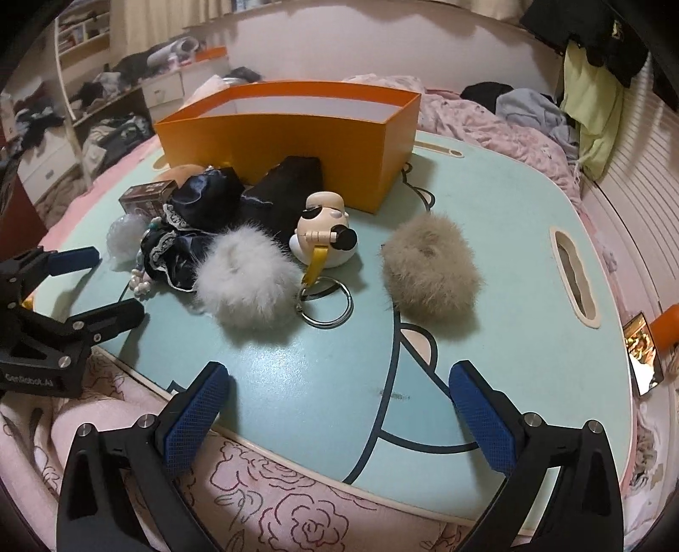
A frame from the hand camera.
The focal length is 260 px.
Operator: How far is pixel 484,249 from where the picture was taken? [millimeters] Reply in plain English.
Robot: Estimated at 162 millimetres.
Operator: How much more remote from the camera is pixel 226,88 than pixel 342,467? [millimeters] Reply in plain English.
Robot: 145 millimetres behind.
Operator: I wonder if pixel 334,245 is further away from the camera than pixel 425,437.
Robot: Yes
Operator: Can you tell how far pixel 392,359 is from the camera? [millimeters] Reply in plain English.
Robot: Estimated at 118 millimetres.
